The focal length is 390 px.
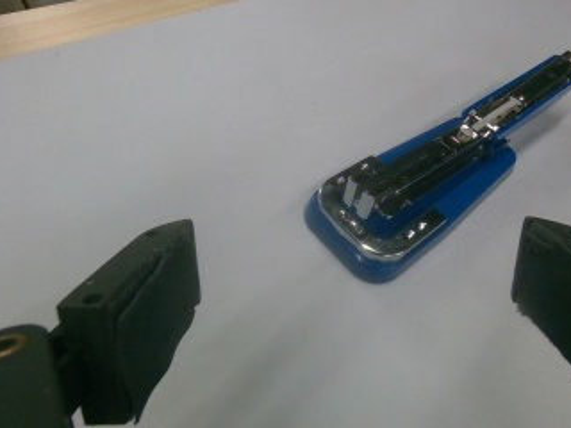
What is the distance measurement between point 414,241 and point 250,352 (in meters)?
0.087

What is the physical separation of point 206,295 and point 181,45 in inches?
7.77

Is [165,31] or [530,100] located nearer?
[530,100]

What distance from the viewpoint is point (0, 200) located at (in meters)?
0.194

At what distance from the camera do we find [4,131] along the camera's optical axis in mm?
221

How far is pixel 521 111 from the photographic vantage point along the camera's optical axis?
0.216 meters

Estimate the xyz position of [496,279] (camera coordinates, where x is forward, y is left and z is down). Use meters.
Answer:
(0.183, -0.105, 0.032)

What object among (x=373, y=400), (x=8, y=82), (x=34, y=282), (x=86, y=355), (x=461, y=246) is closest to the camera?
(x=86, y=355)

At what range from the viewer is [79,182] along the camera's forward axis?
0.203m

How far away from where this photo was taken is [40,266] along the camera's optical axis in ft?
0.573

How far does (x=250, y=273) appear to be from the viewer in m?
0.178

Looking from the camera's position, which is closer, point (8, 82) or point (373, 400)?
point (373, 400)

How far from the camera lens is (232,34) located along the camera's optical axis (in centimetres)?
29.8

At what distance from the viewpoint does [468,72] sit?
0.964 feet

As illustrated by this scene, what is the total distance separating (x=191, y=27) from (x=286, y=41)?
72 mm

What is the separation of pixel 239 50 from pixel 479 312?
23.5cm

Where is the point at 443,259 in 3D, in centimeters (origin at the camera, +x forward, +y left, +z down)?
(18.8, -7.9, 2.3)

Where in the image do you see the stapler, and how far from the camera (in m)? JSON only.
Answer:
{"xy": [438, 179], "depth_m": 0.188}
